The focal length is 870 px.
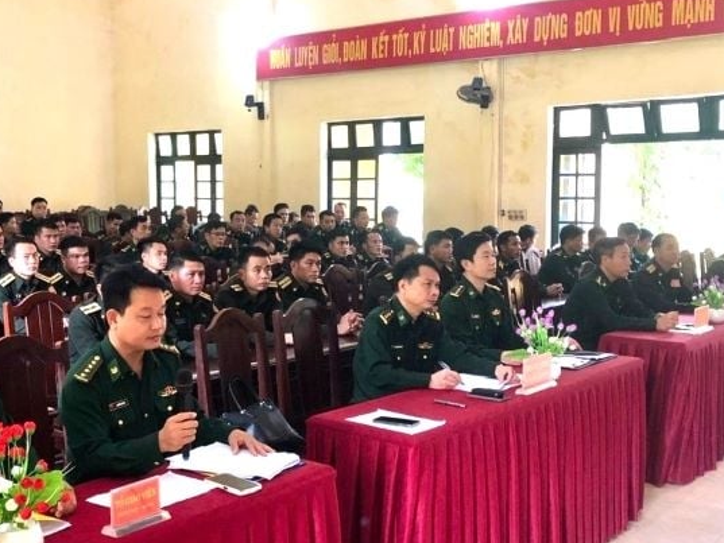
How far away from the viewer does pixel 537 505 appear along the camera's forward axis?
2.86 meters

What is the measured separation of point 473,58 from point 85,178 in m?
6.16

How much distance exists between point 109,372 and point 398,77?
8246mm

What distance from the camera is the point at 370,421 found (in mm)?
2565

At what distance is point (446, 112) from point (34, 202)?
5.29m

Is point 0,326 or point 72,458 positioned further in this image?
point 0,326

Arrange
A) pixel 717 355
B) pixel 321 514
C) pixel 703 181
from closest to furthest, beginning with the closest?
pixel 321 514 → pixel 717 355 → pixel 703 181

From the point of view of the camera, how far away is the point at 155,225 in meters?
10.1

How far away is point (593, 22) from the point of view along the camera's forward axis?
8466 millimetres

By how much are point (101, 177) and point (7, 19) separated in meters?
2.54

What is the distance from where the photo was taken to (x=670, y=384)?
407cm

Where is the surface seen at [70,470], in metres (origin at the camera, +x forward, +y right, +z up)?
(2.07, -0.71, -0.48)

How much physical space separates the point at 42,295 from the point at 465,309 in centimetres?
188

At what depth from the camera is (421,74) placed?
980cm

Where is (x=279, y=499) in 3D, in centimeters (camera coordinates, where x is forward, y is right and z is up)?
(195, -18, -51)

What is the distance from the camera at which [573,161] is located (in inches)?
358

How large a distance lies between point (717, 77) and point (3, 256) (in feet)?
20.4

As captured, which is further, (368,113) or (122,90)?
(122,90)

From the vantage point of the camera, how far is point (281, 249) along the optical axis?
8351 mm

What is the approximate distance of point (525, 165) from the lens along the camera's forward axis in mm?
9192

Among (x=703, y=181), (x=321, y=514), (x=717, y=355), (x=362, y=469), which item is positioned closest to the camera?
(x=321, y=514)

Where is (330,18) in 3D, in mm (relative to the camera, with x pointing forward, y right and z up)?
(10400, -373, 3010)

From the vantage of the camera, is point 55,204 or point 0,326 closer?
point 0,326
